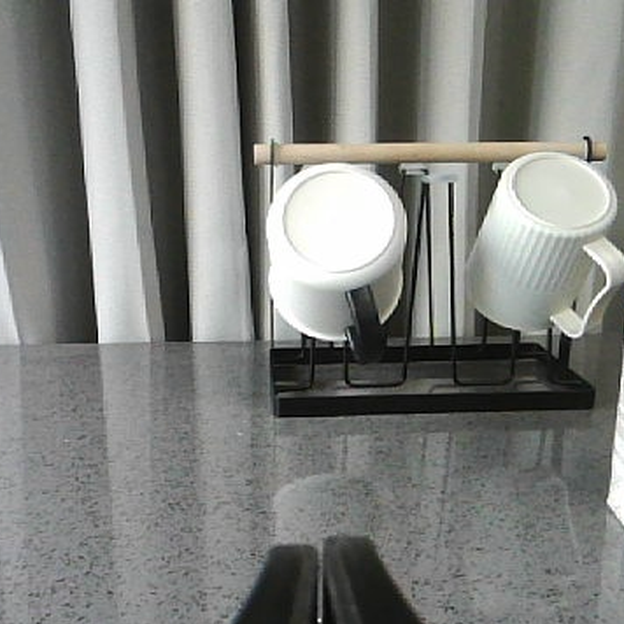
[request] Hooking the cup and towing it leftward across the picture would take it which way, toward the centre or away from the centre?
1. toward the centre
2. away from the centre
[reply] 1. toward the centre
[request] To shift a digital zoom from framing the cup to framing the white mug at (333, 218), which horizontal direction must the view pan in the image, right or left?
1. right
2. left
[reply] 2. left
